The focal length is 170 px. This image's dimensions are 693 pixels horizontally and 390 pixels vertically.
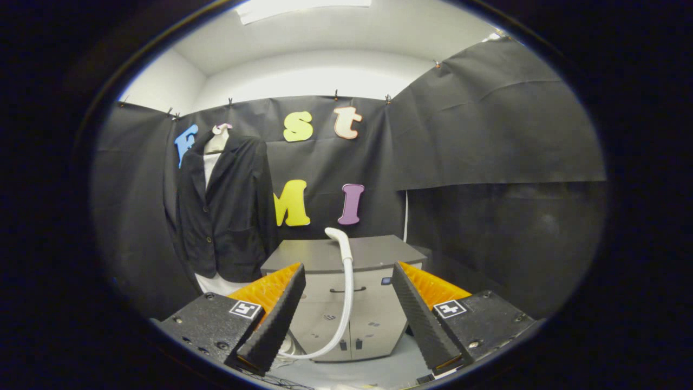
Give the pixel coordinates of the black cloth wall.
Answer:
(488, 124)

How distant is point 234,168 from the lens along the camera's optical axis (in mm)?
535

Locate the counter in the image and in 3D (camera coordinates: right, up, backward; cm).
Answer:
(379, 252), at (10.4, -23.5, -62.1)

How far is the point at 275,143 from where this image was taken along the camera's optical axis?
3.418ft

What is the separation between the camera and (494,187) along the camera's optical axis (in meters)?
0.514

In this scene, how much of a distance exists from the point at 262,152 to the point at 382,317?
87.1 cm

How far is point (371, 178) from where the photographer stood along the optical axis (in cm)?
119.6

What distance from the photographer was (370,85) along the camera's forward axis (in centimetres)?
113.4

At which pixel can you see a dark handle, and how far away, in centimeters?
[362,288], 48.2 centimeters

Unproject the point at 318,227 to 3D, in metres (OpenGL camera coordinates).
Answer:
(-0.217, -0.229, -1.127)

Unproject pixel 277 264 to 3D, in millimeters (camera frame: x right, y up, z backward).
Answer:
(-235, -245, -481)

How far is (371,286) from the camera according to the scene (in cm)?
48.7

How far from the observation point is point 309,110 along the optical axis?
3.556 ft

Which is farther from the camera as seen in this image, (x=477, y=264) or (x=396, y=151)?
(x=396, y=151)

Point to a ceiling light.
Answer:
[302,4]

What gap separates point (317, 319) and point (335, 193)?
2.887 feet

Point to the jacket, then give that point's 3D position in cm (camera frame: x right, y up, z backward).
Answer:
(224, 208), at (-45.4, -4.6, -50.4)

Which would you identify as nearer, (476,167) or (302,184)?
(476,167)

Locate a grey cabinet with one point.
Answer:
(373, 319)

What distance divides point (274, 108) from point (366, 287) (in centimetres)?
135.9

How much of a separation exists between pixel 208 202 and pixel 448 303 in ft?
2.359

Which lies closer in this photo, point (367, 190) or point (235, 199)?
point (235, 199)

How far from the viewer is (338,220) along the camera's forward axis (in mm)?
1173
